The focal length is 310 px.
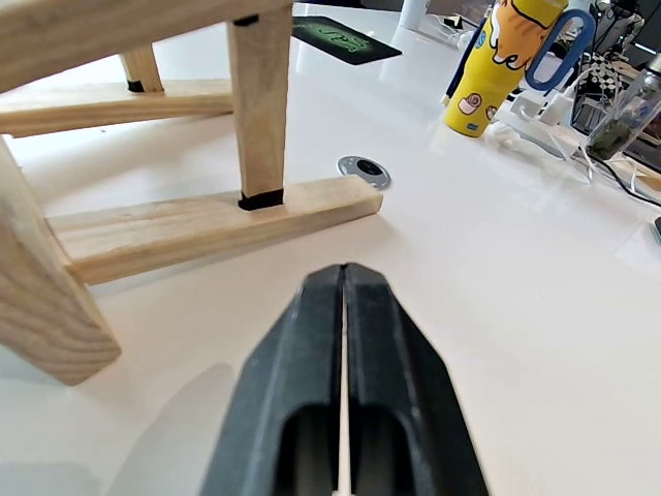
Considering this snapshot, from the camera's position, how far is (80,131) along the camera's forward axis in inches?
9.94

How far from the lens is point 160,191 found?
226mm

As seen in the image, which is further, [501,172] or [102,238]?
[501,172]

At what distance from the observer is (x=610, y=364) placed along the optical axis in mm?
236

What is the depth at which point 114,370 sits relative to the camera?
5.61 inches

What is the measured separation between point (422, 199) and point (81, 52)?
0.286 meters

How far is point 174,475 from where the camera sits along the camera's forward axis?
4.97 inches

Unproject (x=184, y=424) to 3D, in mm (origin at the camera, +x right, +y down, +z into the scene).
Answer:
(-66, 70, 137)

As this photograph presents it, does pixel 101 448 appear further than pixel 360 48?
No

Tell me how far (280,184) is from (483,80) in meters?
0.401

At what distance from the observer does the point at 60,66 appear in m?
0.097

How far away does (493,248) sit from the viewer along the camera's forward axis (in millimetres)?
299

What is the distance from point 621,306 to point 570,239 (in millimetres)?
92

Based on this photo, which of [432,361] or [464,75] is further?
[464,75]

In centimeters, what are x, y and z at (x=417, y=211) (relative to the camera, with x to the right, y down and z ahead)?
(8.0, -5.1, 30.8)

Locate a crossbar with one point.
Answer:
[259,103]

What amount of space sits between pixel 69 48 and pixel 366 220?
0.693 ft

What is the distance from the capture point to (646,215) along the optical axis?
0.470 metres
